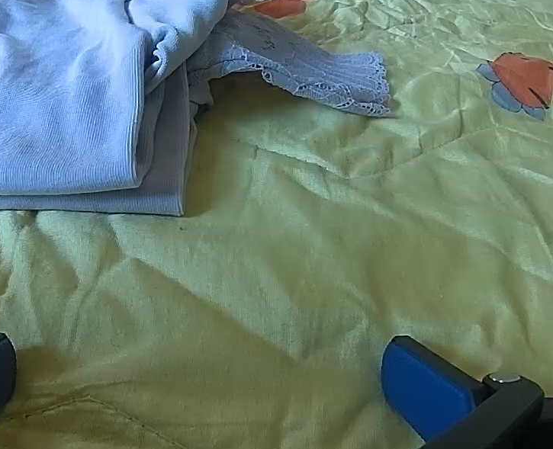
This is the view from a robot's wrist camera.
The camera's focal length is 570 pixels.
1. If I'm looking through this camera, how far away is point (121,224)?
18.0cm or so.
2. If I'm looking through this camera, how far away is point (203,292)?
16.3cm or so.
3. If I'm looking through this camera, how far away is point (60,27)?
26.5cm or so.
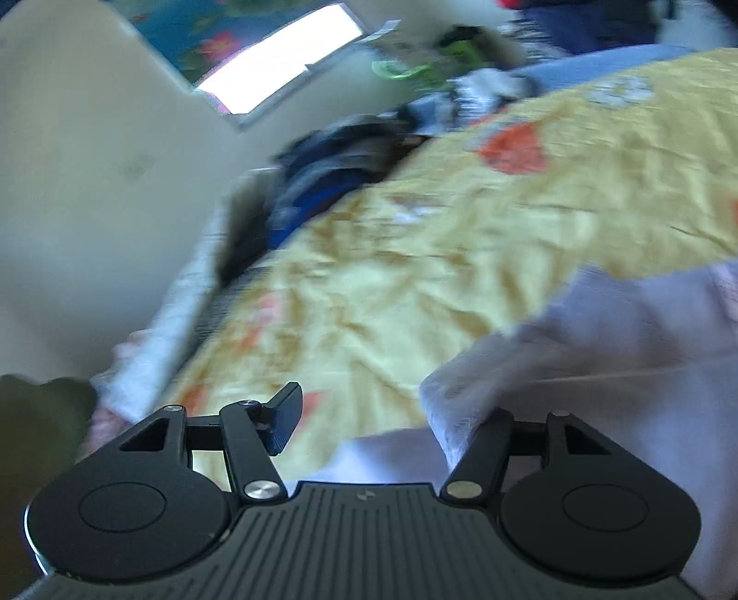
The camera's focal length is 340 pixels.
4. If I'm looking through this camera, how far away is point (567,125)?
30.1cm or so.
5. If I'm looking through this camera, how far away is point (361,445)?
18.0cm or so.
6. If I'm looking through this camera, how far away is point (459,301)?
24.0cm or so.
